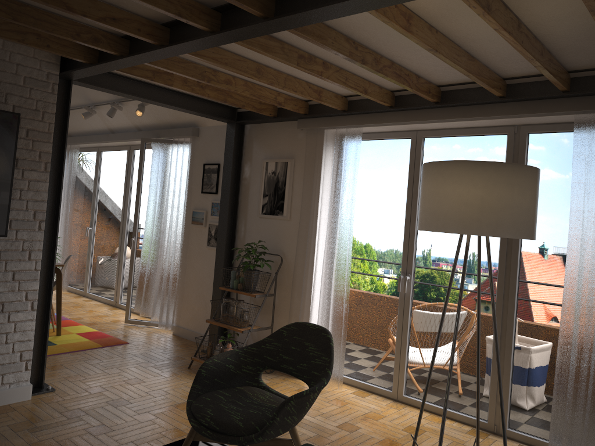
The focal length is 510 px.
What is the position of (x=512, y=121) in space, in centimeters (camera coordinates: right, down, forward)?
(154, -57, 369)

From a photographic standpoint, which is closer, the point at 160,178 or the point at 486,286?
the point at 486,286

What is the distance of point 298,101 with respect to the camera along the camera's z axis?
454 centimetres

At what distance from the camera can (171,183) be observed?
604cm

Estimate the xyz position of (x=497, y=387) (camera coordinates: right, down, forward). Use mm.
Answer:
(1450, 1356, 3740)

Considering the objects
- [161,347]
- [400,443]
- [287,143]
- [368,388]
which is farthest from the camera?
[161,347]

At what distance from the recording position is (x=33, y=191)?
3.64 metres

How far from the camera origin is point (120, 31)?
279 centimetres

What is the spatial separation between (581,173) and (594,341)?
1040mm

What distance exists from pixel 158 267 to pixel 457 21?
449 centimetres

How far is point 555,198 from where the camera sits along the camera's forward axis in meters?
3.59

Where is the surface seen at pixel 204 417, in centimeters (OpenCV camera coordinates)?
(-46, 107, 255)

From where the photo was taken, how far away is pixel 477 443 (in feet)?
7.33

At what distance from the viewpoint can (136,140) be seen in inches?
263

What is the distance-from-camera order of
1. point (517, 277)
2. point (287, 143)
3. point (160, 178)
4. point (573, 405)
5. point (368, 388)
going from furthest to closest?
1. point (160, 178)
2. point (287, 143)
3. point (368, 388)
4. point (517, 277)
5. point (573, 405)

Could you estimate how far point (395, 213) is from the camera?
4397 mm

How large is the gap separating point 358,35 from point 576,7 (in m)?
1.09

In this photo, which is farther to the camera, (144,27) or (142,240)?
(142,240)

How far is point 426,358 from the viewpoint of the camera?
4.12 m

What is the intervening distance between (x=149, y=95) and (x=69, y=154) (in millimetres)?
3899

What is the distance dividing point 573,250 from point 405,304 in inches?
55.8

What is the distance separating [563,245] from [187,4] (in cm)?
287

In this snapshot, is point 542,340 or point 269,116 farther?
point 269,116
